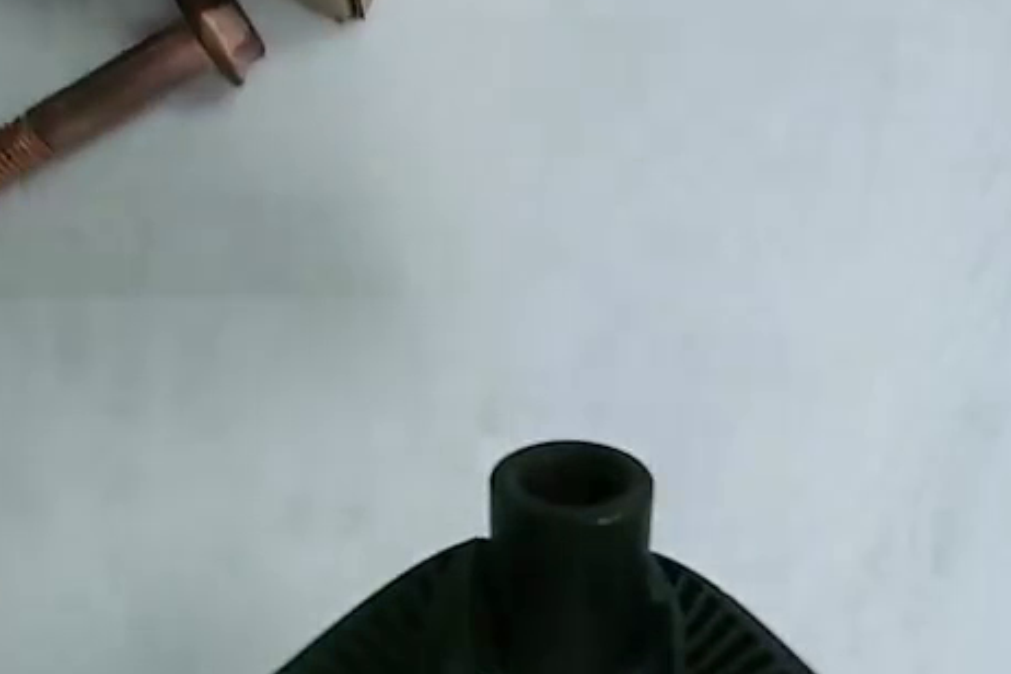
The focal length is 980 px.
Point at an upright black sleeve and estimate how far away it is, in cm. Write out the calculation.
Location: (570, 594)
Edges: (488, 602), (663, 605)
Size in the image = √((663 − 488)² + (605 − 602)²) = 175 px
Real size ≈ 2.2 cm
Depth = focal length × real size / size in the image = 980 × 2.2 / 175 = 12.3 cm
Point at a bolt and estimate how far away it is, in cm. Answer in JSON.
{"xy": [79, 103], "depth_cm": 19.2}
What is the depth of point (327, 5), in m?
0.205
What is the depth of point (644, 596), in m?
0.126
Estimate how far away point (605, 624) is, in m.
0.122
